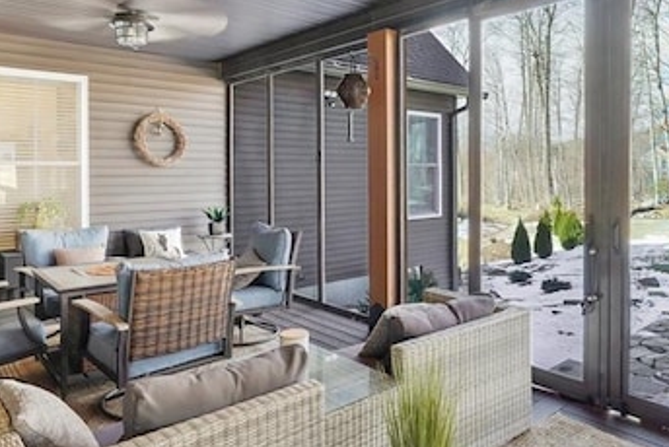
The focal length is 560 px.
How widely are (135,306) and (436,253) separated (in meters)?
3.29

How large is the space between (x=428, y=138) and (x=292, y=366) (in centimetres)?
482

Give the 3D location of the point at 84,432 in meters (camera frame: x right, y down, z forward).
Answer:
(-0.75, 0.62, 1.90)

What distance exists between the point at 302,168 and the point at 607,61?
428cm

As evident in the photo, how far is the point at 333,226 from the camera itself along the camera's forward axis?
6.67 m

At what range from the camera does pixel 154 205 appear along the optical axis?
23.0 feet

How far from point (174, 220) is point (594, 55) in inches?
210

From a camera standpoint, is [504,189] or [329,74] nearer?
[504,189]

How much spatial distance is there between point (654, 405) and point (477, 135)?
2.05 meters

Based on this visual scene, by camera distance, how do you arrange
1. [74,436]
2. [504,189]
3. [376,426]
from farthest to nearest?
[504,189] → [376,426] → [74,436]

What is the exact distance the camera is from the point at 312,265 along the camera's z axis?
6833mm

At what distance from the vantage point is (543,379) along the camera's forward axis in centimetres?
377

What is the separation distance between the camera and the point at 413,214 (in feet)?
19.6

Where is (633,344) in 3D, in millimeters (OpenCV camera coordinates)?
(1790, 714, 3340)

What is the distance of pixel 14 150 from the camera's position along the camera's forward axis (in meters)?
6.10

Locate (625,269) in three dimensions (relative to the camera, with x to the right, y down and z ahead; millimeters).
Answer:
(1760, 268, 3318)

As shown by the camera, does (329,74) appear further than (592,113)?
Yes

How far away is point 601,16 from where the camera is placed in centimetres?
326

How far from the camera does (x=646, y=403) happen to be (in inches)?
128

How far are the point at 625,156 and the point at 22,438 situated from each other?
127 inches

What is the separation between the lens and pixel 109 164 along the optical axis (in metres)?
6.66

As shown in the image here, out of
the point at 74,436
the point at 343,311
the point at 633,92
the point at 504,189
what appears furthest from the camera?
the point at 343,311

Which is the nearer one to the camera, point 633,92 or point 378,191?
point 633,92
